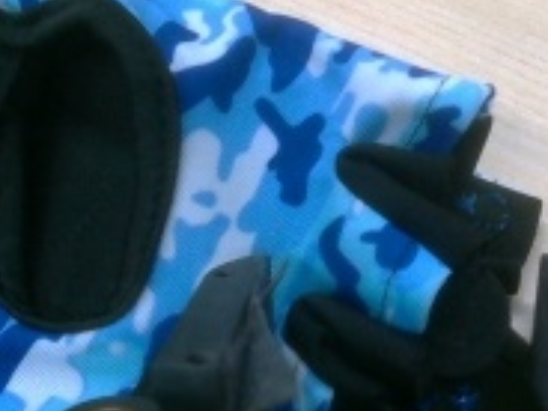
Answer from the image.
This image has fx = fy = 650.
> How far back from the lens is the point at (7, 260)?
11.7 cm
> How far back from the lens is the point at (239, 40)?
11.4 cm
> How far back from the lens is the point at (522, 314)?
9.4 cm
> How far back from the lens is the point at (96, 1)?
11.4 cm
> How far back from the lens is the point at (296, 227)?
10.8 cm
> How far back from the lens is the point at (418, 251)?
9.0 cm
